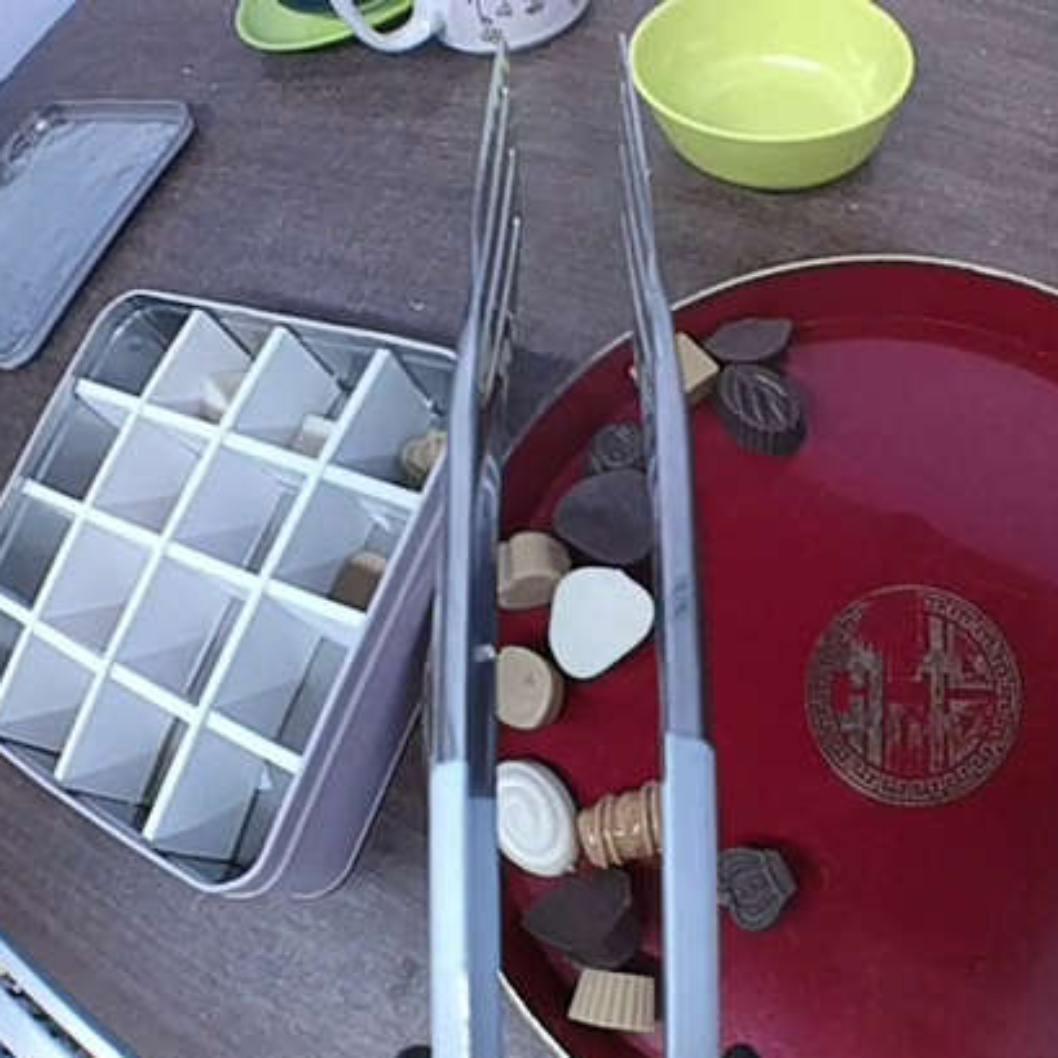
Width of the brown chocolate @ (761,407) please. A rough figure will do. 28mm
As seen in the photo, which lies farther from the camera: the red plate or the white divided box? the white divided box
